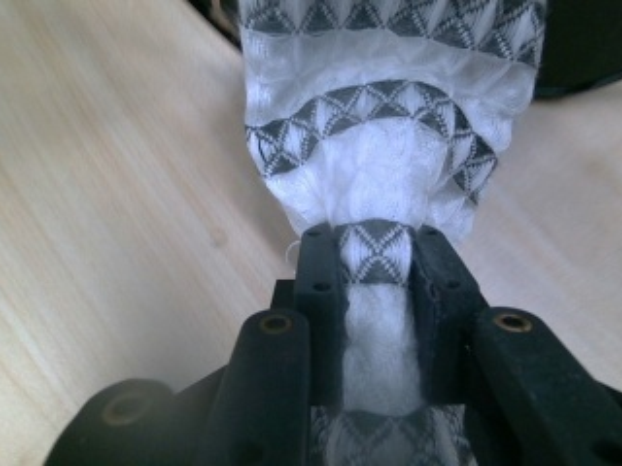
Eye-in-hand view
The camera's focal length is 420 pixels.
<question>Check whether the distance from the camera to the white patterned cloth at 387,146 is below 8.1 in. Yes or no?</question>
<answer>Yes</answer>
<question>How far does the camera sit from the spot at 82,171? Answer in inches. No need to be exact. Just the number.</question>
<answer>6</answer>
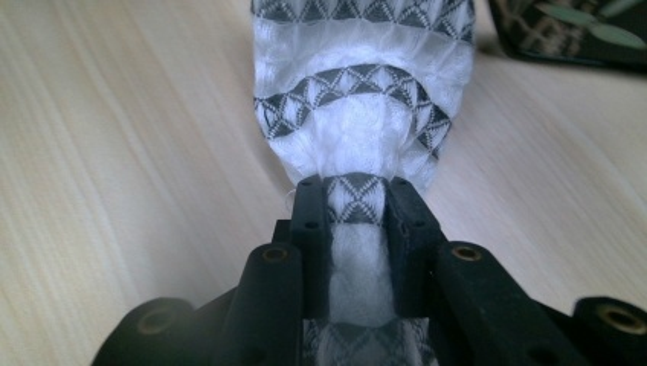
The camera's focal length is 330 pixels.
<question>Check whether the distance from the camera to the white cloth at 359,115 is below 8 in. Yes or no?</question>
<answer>Yes</answer>
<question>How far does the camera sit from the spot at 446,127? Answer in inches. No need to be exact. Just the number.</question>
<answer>4</answer>
